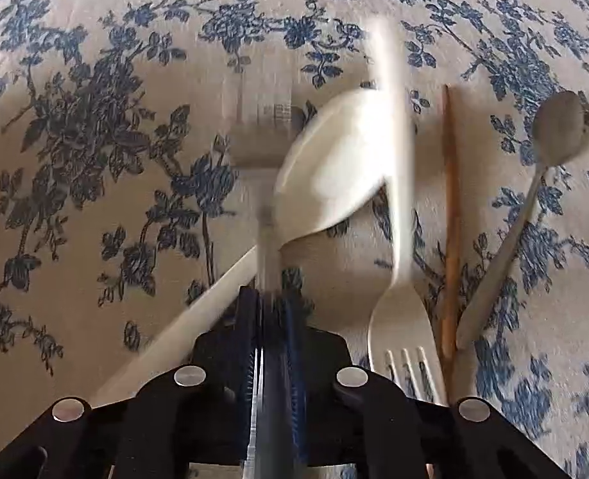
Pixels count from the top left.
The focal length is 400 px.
[request] Along the viewing direction, how far away is the spot at pixel (495, 404)? Tell me briefly.
[reply] Roughly 0.127 m.
[request] Could you estimate how far the spot at pixel (11, 51) is from the camera? Answer in a sentence.
[reply] Its depth is about 0.161 m.
[request] how far between the spot at pixel (495, 404) and the spot at pixel (11, 51)
Tell me briefly.
[reply] Best guess: 0.289 m.
[request] Checking: how far is the spot at pixel (95, 149) from my camera right now? Answer in a sentence.
[reply] The camera is 0.147 m from the spot at pixel (95, 149).
